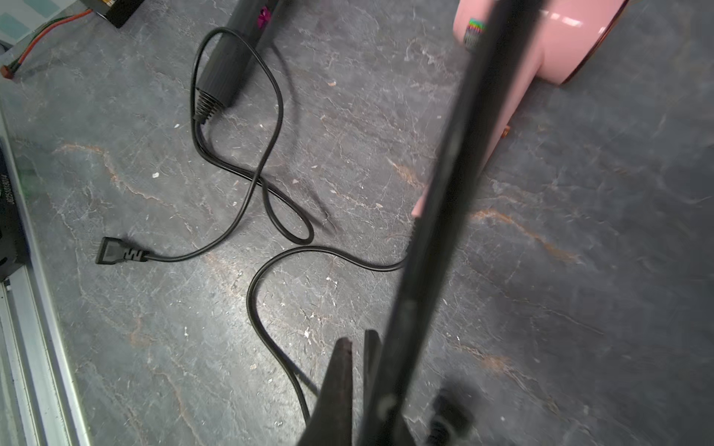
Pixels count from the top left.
distance gripper fingertips→the pink hair dryer at <576, 23>, in m?

0.265 m.

